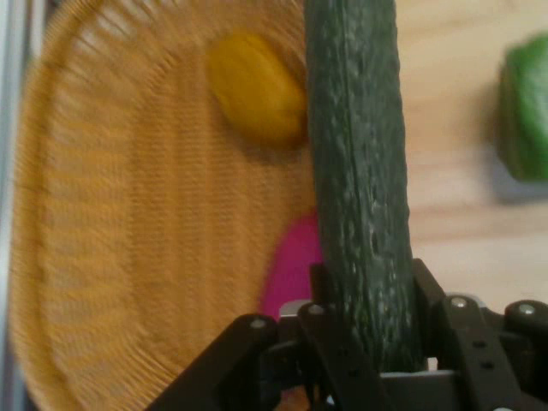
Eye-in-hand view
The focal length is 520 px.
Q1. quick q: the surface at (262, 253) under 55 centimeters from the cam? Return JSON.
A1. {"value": true}

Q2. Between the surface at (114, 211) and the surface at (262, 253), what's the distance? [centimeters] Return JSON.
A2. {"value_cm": 13.2}

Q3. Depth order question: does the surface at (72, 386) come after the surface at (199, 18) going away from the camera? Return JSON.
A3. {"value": false}

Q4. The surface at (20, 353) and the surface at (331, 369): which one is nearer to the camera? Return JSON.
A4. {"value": "surface at (331, 369)"}

